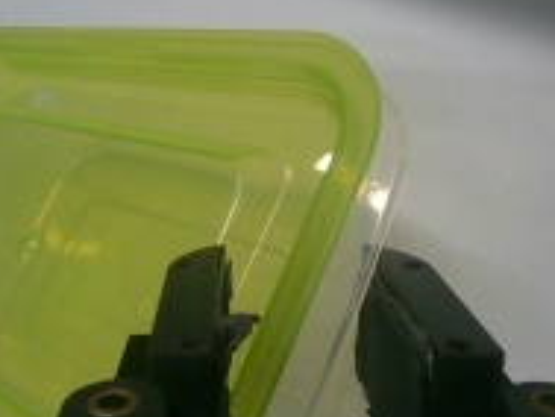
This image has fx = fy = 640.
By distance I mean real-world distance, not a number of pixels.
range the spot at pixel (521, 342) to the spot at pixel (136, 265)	10.6 cm
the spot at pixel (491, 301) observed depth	13.5 cm
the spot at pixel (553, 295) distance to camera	13.0 cm
